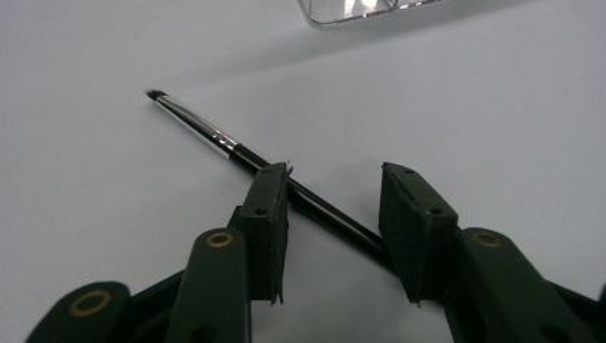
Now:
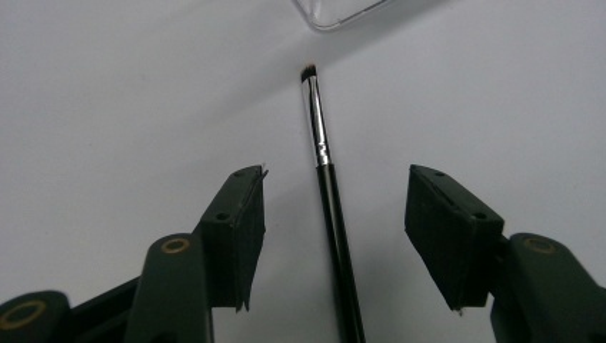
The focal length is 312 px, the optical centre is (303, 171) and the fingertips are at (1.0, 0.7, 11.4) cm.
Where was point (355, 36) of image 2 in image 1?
[351, 37]
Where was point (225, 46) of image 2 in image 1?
[223, 26]
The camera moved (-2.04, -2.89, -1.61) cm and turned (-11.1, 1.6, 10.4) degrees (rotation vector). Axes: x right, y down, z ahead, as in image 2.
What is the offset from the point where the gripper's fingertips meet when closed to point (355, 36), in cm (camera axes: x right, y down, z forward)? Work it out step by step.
In image 1: (351, 37)
Lens distortion: small
Without the rotation = (351, 37) rotated by (11.1, -1.6, -10.4) degrees = (314, -48)
Shift in y = -48 - 36 = -84 px
Pixels from centre = -48 - 171 = -219 px
Depth = (focal length × move down - pixels from centre × move ahead) / shift = (312 × (-2.89) - (-219) × (-1.61)) / (-84) = (-901.68 - 352.59) / (-84) = -1254.27 / (-84) = 14.9 cm
Right of the camera = (x - centre x) × depth / focal length = (355 - 303) × 14.9 / 312 = 2.5 cm
Down from the camera = (y - centre y) × depth / focal length = (36 - 171) × 14.9 / 312 = -6.4 cm
From the fingertips = (right, down, depth) - fingertips = (2.5, -6.4, 14.9) - (1.0, 0.7, 11.4) = (1.5, -7.1, 3.5) cm
Would closing now pinch that exact spot? no
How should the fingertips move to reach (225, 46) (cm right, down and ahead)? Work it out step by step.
In image 1: (223, 26)
Lens distortion: small
Without the rotation = (223, 26) rotated by (11.1, -1.6, -10.4) degrees = (170, -36)
Shift in y = -36 - 46 = -82 px
Pixels from centre = -36 - 171 = -207 px
Depth = (focal length × move down - pixels from centre × move ahead) / shift = (312 × (-2.89) - (-207) × (-1.61)) / (-82) = (-901.68 - 333.27) / (-82) = -1234.95 / (-82) = 15.1 cm
Right of the camera = (x - centre x) × depth / focal length = (225 - 303) × 15.1 / 312 = -3.8 cm
Down from the camera = (y - centre y) × depth / focal length = (46 - 171) × 15.1 / 312 = -6.0 cm
From the fingertips = (right, down, depth) - fingertips = (-3.8, -6.0, 15.1) - (1.0, 0.7, 11.4) = (-4.8, -6.7, 3.7) cm
Would closing now pinch that exact spot? no
